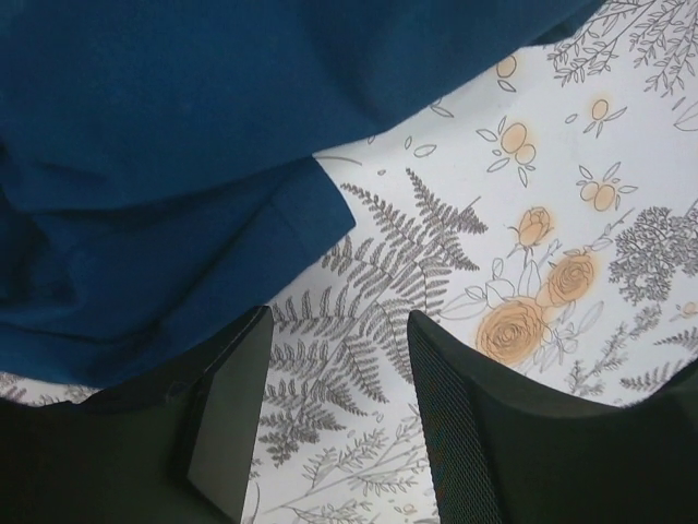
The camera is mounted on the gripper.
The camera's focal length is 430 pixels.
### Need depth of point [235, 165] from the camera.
0.14 m

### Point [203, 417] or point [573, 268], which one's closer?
point [203, 417]

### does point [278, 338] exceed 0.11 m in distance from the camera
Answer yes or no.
yes

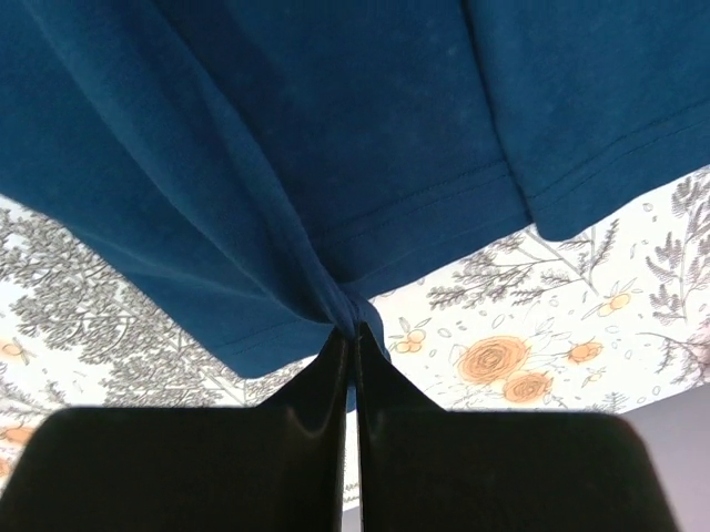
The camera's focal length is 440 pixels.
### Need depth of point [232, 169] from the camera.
0.14 m

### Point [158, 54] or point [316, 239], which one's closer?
point [158, 54]

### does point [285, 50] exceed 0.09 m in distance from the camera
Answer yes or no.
yes

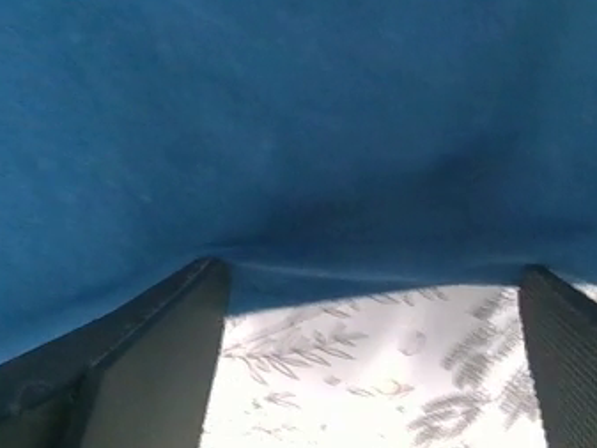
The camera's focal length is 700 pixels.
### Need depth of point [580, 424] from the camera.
0.10 m

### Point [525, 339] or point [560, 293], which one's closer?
point [560, 293]

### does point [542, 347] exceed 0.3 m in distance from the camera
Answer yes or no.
no

